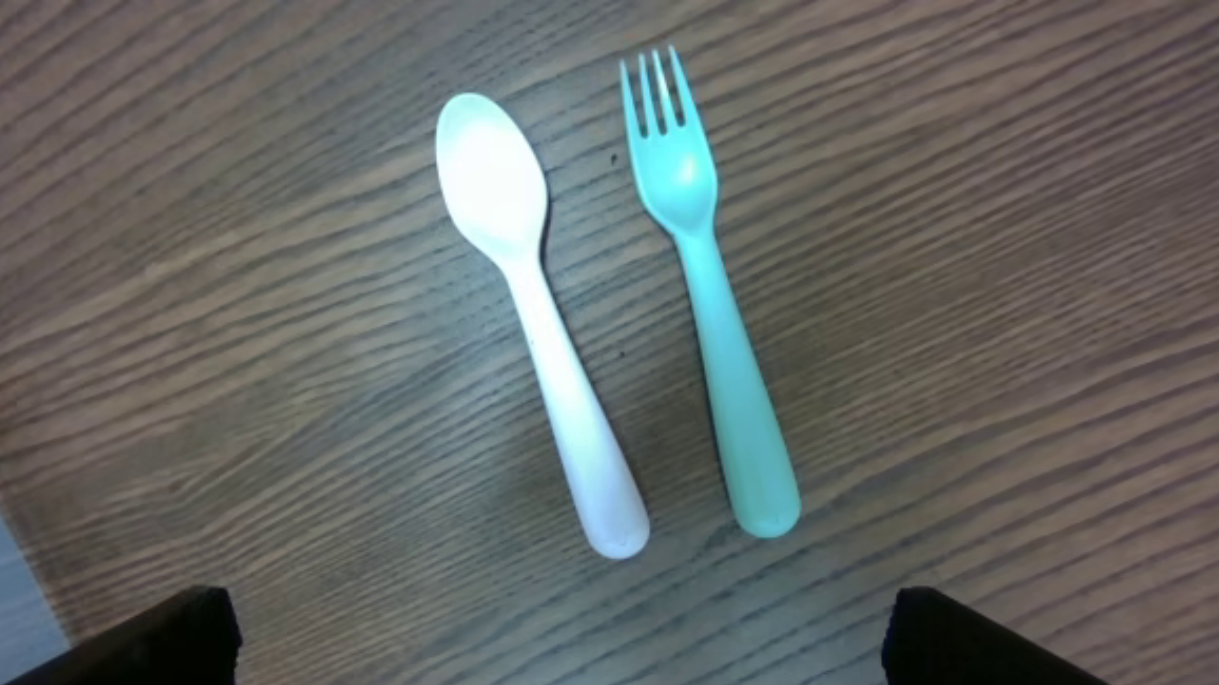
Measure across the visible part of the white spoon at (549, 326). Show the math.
Actual size ≈ 15.9 cm
Edge pixels: (457, 95), (638, 549)
Size in pixels = sqrt((638 - 457)^2 + (549 - 95)^2) = 489 px
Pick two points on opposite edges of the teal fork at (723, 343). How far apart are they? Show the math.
Actual size ≈ 16.4 cm
Edge pixels: (641, 54), (778, 535)
Size in pixels = sqrt((778 - 641)^2 + (535 - 54)^2) = 500 px
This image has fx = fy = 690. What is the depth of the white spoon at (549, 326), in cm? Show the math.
Depth = focal length * actual size / size in pixels = 690 * 15.9 / 489 = 22.4 cm
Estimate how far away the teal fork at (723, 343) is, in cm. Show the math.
Depth = focal length * actual size / size in pixels = 690 * 16.4 / 500 = 22.6 cm
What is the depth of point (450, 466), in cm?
23.9
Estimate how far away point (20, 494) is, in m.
0.252
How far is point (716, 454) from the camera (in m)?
0.231
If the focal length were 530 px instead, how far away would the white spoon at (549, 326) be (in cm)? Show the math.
Depth = focal length * actual size / size in pixels = 530 * 15.9 / 489 = 17.2 cm
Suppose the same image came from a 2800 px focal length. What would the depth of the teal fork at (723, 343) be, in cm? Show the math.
Depth = focal length * actual size / size in pixels = 2800 * 16.4 / 500 = 91.8 cm
